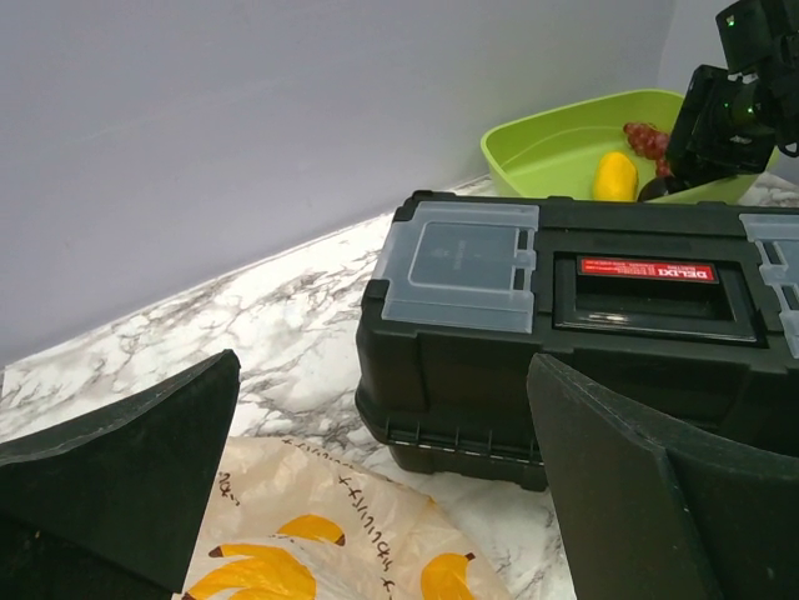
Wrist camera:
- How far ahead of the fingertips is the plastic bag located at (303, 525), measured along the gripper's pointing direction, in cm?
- 2 cm
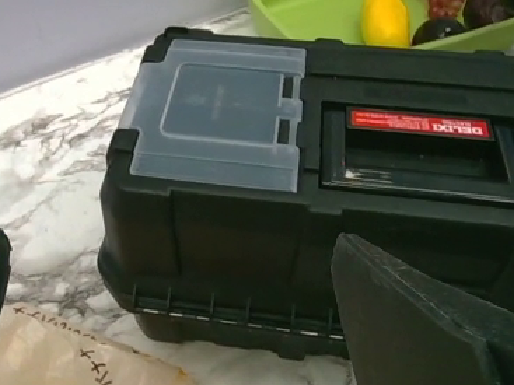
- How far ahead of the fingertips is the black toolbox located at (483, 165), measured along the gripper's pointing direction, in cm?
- 15 cm
